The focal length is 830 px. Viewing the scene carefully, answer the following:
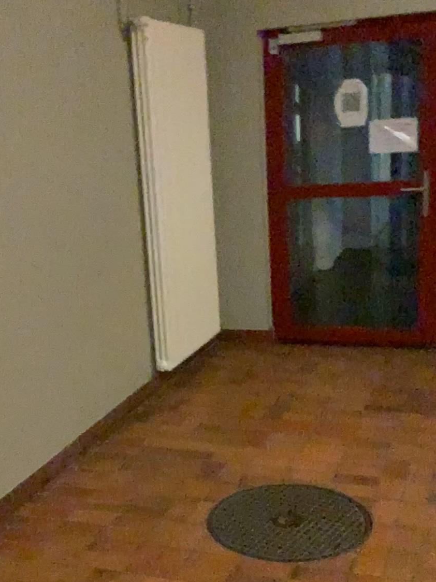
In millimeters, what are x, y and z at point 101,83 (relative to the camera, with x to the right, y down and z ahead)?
(-615, -1094, 4380)

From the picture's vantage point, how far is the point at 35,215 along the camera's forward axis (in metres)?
3.73

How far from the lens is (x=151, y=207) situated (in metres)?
4.75

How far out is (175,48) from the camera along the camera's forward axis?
16.4ft

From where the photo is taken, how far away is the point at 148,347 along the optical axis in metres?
4.85

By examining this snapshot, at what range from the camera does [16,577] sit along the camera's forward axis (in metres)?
2.94

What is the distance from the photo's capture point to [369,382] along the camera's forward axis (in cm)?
487

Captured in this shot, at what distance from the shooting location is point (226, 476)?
3760 mm

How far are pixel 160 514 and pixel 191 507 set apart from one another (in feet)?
0.47

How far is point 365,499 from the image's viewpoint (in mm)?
3460

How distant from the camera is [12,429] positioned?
357 centimetres

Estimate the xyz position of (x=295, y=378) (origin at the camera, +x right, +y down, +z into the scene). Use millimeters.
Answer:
(467, 528, 4975)

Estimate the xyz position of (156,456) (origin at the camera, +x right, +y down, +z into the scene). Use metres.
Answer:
(-0.30, 0.81, 4.00)

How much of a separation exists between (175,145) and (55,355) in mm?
1648
